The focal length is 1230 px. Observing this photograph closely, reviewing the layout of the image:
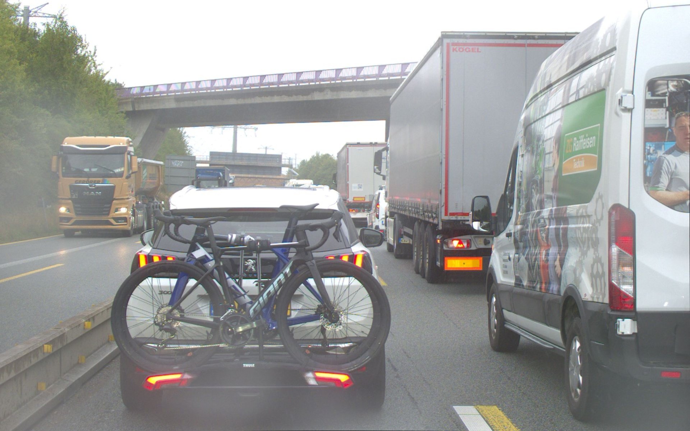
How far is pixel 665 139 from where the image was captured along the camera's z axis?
23.2 ft

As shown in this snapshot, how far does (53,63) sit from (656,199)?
6529 centimetres

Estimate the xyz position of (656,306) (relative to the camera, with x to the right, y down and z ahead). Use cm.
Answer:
(180, 54, 706)

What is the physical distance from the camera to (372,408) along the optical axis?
720cm

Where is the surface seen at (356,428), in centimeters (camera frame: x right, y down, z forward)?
(8, 125, 713)

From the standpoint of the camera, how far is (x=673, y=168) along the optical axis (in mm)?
7091

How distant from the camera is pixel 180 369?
716 centimetres

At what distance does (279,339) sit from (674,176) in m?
2.47

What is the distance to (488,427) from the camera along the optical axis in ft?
26.6

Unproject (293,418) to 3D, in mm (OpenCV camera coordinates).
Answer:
(-285, 1185, 7075)

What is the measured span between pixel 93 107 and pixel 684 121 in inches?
2755

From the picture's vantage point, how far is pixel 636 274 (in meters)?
7.16

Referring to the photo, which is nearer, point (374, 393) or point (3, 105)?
point (374, 393)

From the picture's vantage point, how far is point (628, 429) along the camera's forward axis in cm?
754

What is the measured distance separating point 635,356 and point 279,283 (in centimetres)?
210

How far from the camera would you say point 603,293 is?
7.70 meters

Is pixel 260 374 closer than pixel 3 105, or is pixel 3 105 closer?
pixel 260 374

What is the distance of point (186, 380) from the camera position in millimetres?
7117

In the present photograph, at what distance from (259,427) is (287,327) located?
594 millimetres

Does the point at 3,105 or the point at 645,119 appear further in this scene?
the point at 3,105

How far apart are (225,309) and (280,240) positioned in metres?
0.72
